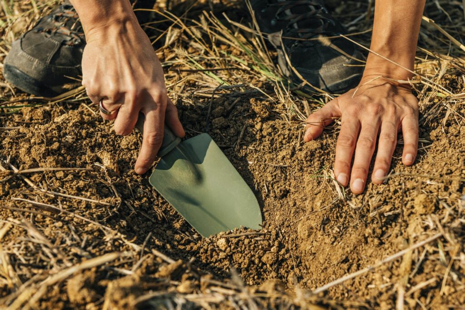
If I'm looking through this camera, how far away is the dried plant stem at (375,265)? 21.8 inches
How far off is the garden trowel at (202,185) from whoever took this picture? 27.2 inches
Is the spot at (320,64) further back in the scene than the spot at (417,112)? Yes
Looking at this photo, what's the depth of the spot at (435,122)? 25.6 inches
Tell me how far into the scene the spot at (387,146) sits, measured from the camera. 24.7 inches
